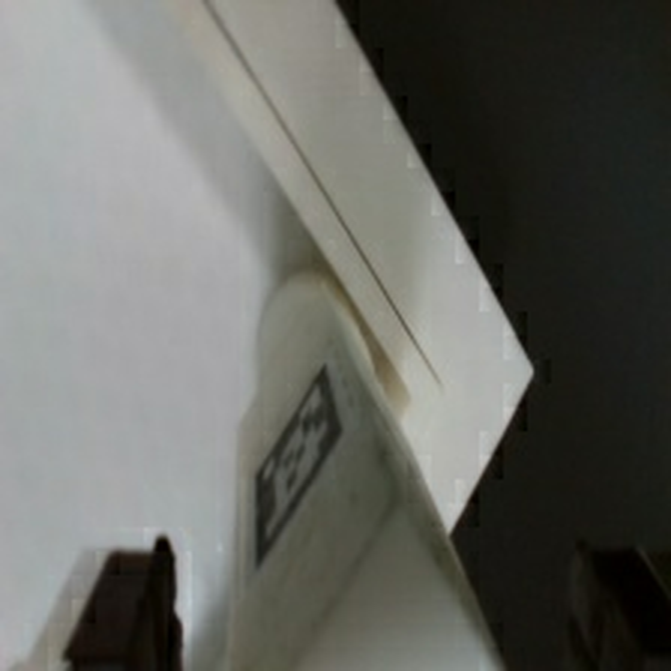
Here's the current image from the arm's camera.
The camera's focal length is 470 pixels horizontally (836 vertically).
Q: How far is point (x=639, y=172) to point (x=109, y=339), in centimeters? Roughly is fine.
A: 18 cm
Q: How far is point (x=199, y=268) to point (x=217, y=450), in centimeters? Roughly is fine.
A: 3 cm
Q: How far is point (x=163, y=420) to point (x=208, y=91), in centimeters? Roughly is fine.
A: 6 cm
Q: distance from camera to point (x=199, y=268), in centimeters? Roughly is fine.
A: 14 cm
